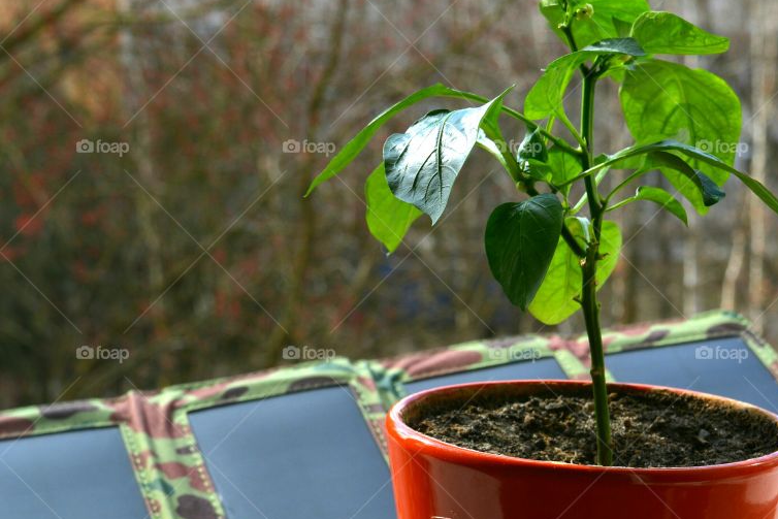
To grasp the young pepper plant located at (565,151), what opening width is needed in cm? No need to be exact. Spell it out.

Twelve centimetres

Tell me the distance between the young pepper plant located at (565,151) and the potted plant located at (578,472). Measure in cm. No need to be exact. Spell it out.

Ten centimetres

